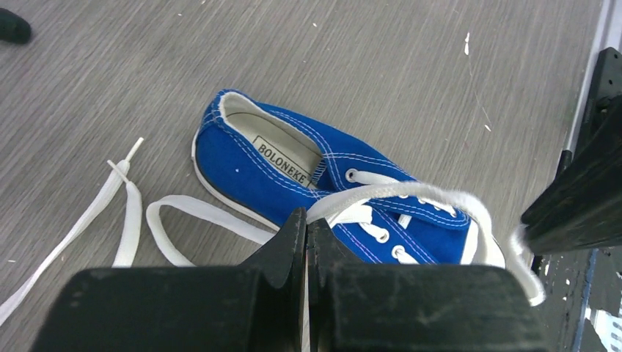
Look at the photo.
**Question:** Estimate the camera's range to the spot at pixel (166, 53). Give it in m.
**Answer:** 0.230

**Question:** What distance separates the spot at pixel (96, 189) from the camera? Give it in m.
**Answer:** 0.202

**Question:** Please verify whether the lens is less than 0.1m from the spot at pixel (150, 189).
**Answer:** No.

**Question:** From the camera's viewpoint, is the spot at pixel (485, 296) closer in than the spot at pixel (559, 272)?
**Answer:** Yes.

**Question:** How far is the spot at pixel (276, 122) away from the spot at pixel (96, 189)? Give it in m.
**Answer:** 0.127

